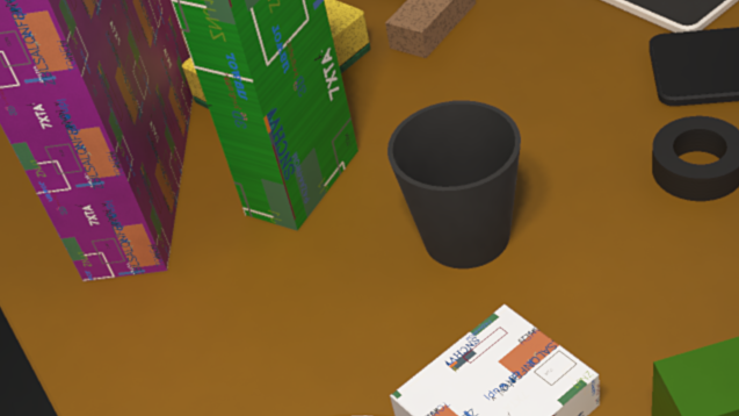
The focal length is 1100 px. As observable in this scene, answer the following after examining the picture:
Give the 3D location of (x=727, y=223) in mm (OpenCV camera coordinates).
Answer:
(210, 9, 637)

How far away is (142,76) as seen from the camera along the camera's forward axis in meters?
0.69

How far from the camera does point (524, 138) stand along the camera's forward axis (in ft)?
2.35

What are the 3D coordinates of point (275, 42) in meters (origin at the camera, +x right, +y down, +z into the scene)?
(-0.052, -0.092, 0.617)

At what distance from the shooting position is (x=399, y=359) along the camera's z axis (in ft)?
1.99

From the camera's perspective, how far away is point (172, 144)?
0.73 metres

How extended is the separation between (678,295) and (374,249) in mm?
182

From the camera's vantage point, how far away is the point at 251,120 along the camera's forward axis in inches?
24.91

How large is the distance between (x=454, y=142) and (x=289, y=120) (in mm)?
98

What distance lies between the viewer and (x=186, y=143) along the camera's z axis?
767mm

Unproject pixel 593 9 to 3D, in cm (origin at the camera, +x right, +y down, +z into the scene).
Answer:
(16.4, -14.5, 80.4)

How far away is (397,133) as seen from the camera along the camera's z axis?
2.052 ft

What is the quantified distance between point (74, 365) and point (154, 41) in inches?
8.51

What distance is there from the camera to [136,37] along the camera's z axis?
68.3 cm

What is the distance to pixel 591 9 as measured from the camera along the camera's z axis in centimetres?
80.5
